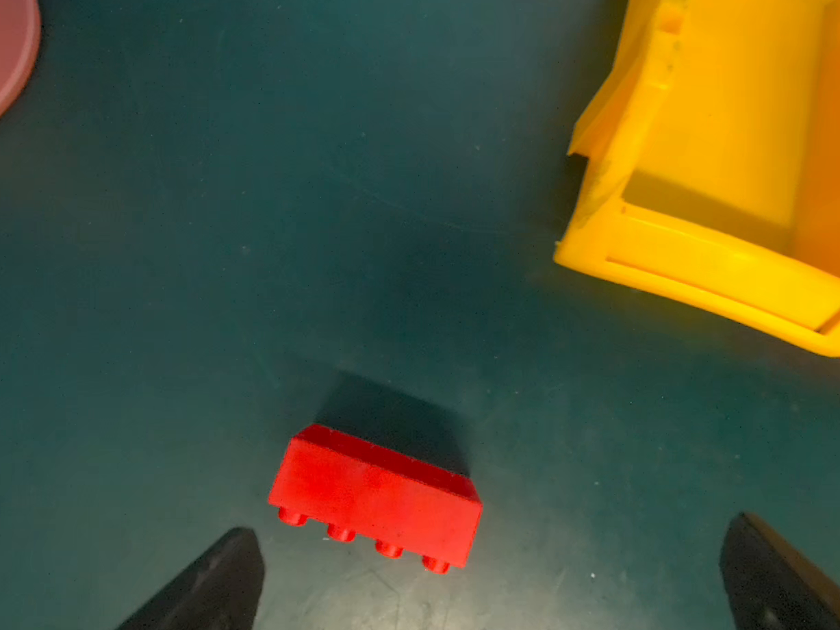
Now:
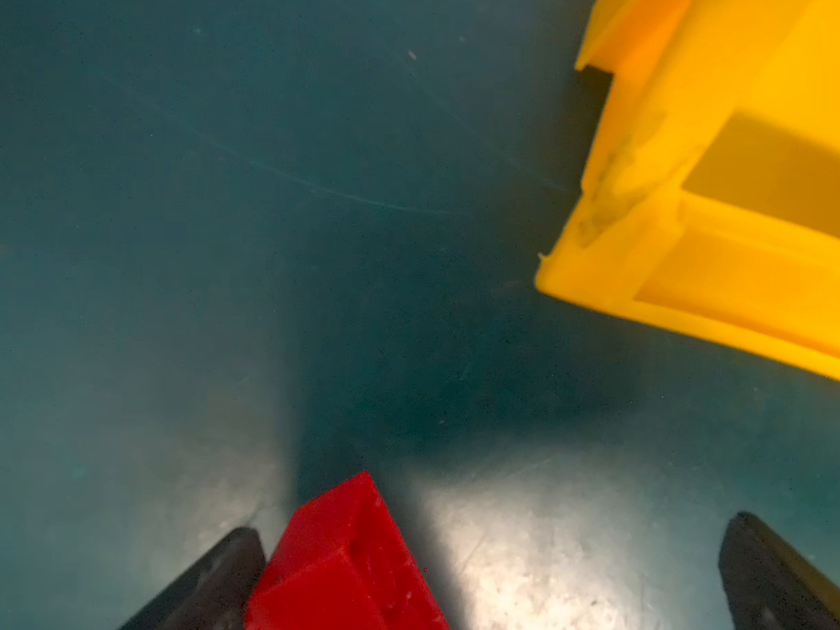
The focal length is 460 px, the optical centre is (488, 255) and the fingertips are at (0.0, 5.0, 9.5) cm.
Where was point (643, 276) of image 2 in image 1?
[608, 247]
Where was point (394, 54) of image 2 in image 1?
[467, 147]
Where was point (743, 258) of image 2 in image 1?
[658, 237]
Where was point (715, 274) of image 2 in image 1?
[644, 246]
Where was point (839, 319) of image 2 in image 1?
[710, 267]
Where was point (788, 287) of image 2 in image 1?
[682, 253]
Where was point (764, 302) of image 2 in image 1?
[671, 262]
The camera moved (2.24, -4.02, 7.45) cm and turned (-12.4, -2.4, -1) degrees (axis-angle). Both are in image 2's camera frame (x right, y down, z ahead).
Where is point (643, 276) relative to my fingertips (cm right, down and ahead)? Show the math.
In image 1: (608, 247)
Lens distortion: small
Corrected for the turn = (608, 247) rotated by (12.4, 2.4, 1) degrees = (634, 147)
Shift in y = 147 - 276 = -129 px
Pixels from centre = 147 - 255 = -108 px
Depth = (focal length * move down - pixels from centre * move ahead) / shift = (460 * (-4.02) - (-108) * 7.45) / (-129) = (-1849.2 - (-804.6)) / (-129) = -1044.6 / (-129) = 8.1 cm
Right of the camera = (x - centre x) * depth / focal length = (643 - 488) * 8.1 / 460 = 2.7 cm
Down from the camera = (y - centre y) * depth / focal length = (276 - 255) * 8.1 / 460 = 0.4 cm
From the fingertips = (right, down, depth) - fingertips = (2.7, 0.4, 8.1) - (0.0, 5.0, 9.5) = (2.7, -4.6, -1.4) cm
If I closed now, would that point be between the fingertips? no
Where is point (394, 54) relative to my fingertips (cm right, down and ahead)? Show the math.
In image 1: (467, 147)
Lens distortion: small
Corrected for the turn = (467, 147) rotated by (12.4, 2.4, 1) degrees = (488, 34)
Shift in x = 488 - 394 = 94 px
Pixels from centre = 488 - 488 = 0 px
Depth = (focal length * move right - pixels from centre * move ahead) / shift = (460 * 2.24 - 0 * 7.45) / 94 = (1030.4 - 0) / 94 = 1030.4 / 94 = 11.0 cm
Right of the camera: about -2.2 cm
Down from the camera: about -4.5 cm
From the fingertips = (right, down, depth) - fingertips = (-2.2, -4.5, 11.0) - (0.0, 5.0, 9.5) = (-2.2, -9.5, 1.5) cm
If I closed now, would that point be between the fingertips? no
